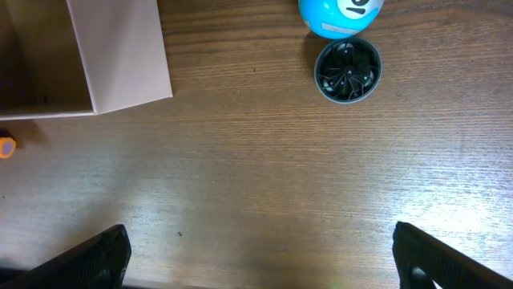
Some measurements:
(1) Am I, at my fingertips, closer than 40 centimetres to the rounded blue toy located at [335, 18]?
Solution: yes
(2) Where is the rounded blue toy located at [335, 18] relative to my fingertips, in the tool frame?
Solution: right by 5.4 centimetres, then up by 7.5 centimetres, then forward by 12.3 centimetres
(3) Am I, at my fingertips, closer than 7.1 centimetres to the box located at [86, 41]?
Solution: no
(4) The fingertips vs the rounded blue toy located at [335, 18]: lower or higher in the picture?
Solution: lower
